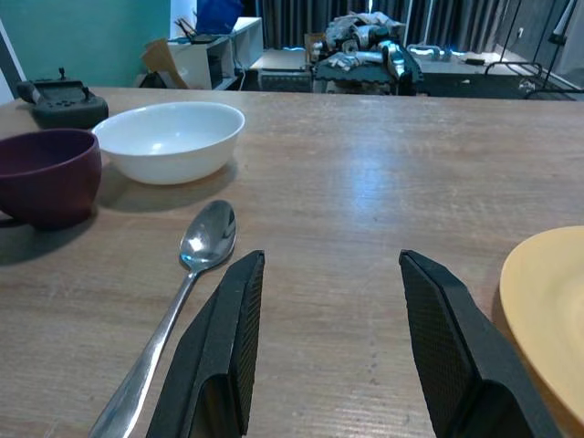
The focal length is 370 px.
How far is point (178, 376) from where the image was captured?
0.066 meters

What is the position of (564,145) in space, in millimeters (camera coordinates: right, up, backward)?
(309, 82, -416)

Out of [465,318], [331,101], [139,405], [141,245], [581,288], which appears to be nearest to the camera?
[465,318]

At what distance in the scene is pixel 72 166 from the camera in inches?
10.99

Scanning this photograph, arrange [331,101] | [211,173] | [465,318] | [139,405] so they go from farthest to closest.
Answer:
[331,101], [211,173], [139,405], [465,318]

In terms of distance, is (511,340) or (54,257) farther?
(54,257)

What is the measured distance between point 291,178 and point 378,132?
0.530 ft

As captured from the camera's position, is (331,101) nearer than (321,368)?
No

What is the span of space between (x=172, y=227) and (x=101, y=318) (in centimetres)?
8.9

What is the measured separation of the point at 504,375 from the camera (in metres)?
0.064

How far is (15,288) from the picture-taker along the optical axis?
24.0 cm

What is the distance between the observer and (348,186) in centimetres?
34.1

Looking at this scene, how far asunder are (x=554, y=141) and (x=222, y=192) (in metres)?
0.388

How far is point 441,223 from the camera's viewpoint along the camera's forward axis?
291mm

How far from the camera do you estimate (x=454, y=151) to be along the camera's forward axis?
405 mm

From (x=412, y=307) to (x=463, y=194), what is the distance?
26.3cm

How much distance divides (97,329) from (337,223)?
0.179 metres

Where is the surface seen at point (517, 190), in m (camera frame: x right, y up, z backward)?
(0.205, 0.025, -0.333)

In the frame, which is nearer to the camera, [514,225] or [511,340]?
[511,340]

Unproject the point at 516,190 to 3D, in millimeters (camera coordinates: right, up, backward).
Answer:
(203, 25, -333)

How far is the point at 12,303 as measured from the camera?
23.0 centimetres

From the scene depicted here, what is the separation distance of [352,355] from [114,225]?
8.41 inches

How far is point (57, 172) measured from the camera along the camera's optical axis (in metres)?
0.271
